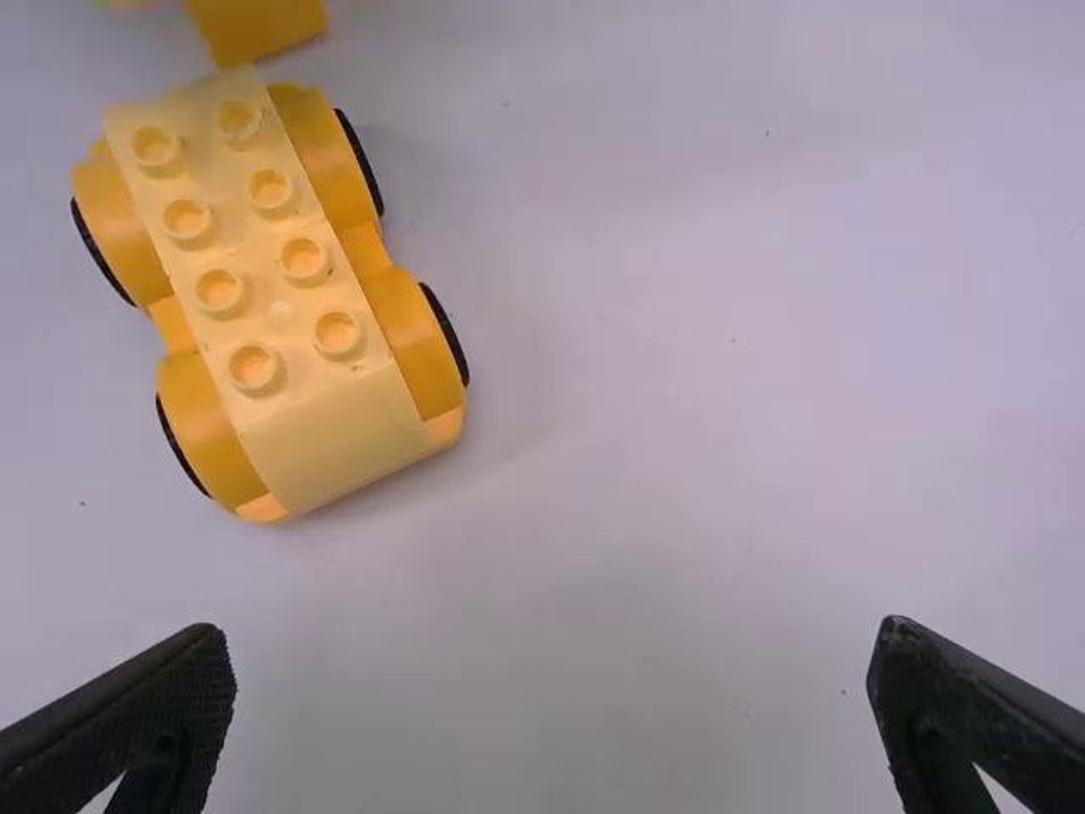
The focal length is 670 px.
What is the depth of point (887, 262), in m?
0.192
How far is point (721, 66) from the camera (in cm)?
19.8
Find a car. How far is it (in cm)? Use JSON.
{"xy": [278, 295], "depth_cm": 12.5}
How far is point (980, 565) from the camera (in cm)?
17.6
